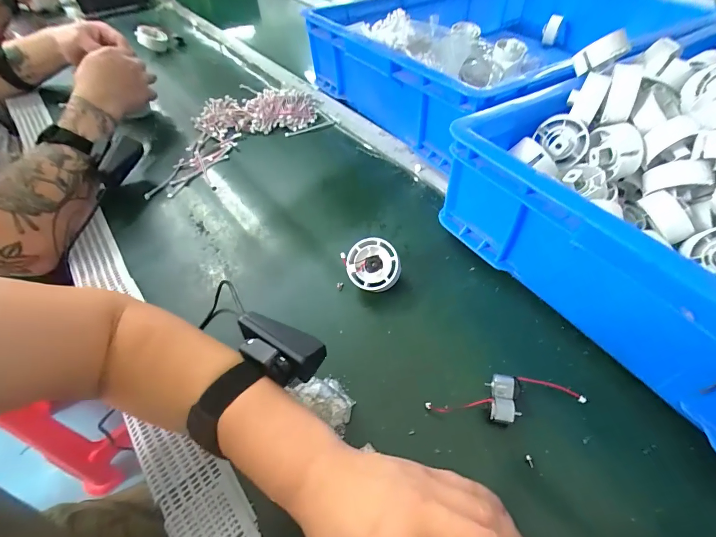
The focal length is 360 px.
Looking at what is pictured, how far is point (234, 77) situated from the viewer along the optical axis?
72.3 cm

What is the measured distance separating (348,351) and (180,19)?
100.7 centimetres

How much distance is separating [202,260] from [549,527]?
419 mm

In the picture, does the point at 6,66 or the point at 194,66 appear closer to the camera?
the point at 6,66

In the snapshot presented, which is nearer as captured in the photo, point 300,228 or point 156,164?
point 300,228

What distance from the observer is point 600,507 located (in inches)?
10.36

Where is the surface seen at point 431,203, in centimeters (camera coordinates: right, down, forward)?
(9.7, -8.5, 46.1)

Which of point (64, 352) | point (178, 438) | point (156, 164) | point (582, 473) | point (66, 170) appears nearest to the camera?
point (64, 352)

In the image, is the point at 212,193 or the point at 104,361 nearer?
the point at 104,361

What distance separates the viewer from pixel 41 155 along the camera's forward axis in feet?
1.40

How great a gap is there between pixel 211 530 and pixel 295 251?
0.27 m

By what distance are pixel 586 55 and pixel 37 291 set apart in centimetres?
54.6

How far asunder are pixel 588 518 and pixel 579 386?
0.10m

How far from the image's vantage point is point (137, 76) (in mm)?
552

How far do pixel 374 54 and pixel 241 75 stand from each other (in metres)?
0.36

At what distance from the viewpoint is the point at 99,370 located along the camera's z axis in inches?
10.15

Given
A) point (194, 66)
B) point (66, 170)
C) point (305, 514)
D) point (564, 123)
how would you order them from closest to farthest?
1. point (305, 514)
2. point (564, 123)
3. point (66, 170)
4. point (194, 66)

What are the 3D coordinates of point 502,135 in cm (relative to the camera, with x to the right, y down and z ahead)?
(15.3, -14.2, 37.0)

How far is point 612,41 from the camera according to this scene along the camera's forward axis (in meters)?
0.36

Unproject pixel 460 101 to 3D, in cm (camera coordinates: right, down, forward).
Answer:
(11.6, -18.9, 39.7)

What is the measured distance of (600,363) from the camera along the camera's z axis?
0.32 meters

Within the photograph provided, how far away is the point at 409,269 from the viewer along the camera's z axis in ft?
1.33

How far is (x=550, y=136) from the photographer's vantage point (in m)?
0.37
